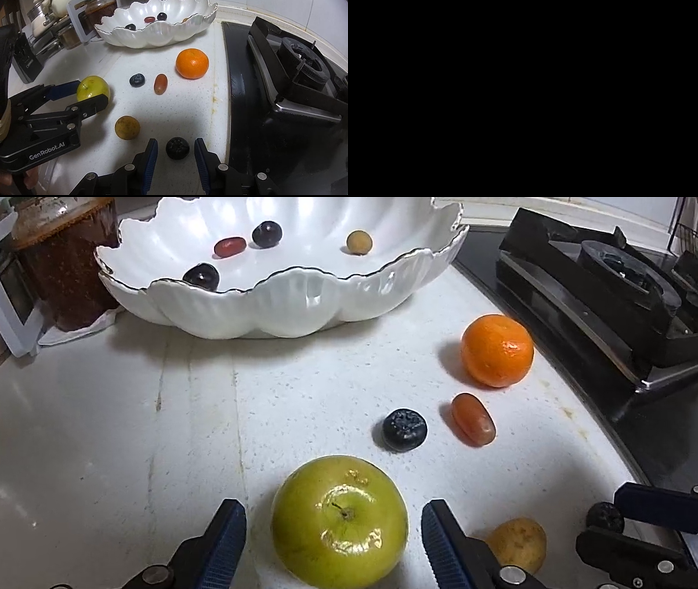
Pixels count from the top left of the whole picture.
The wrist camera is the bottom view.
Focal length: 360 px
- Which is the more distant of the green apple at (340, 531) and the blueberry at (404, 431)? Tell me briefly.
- The blueberry, by depth.
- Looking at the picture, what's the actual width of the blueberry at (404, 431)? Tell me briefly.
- About 2.3 centimeters, judging by the image.
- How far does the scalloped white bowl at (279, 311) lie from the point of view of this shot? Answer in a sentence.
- It's 17.0 centimeters away.
